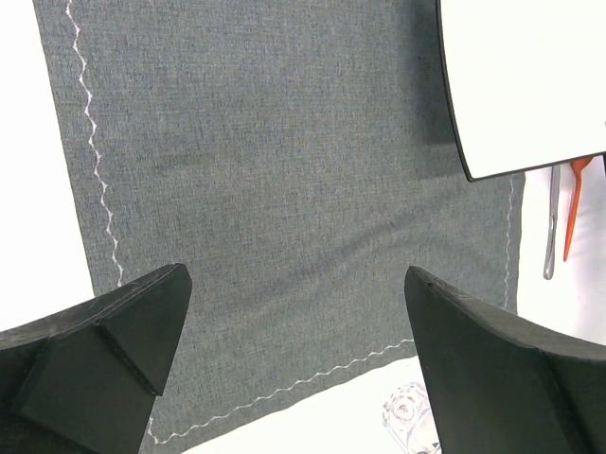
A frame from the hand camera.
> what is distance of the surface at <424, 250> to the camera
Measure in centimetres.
Approximately 41.5 cm.
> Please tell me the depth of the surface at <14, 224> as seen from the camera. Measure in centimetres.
About 25.3 cm.
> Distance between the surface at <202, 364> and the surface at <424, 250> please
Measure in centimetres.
It comes to 26.0 cm.
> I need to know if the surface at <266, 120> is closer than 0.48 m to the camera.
yes
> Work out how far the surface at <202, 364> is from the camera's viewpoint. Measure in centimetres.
It's roughly 32.7 cm from the lens.
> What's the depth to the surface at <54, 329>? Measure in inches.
3.2 in or so.
